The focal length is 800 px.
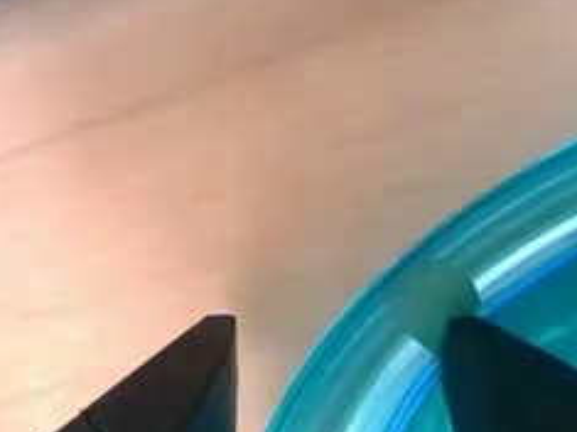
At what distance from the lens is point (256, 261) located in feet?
0.331

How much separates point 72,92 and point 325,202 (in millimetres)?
33

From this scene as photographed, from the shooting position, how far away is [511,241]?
0.096 meters

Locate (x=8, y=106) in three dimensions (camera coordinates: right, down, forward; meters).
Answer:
(-0.033, -0.013, 0.094)

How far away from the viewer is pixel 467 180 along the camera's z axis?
0.094m

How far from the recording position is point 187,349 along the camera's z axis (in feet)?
0.303

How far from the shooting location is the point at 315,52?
9.0cm

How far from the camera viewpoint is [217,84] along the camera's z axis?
0.092 m

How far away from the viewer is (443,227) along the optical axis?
96 mm

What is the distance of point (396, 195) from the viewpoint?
0.095m

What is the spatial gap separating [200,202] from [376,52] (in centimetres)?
2.8

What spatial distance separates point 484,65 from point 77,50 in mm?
46

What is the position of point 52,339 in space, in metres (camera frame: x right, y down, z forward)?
(-0.032, 0.017, 0.108)

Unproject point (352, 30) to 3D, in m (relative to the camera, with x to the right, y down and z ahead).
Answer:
(0.007, -0.020, 0.089)

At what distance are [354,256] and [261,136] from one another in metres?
0.019

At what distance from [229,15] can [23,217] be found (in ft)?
0.120

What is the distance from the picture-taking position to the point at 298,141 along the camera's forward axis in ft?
0.309
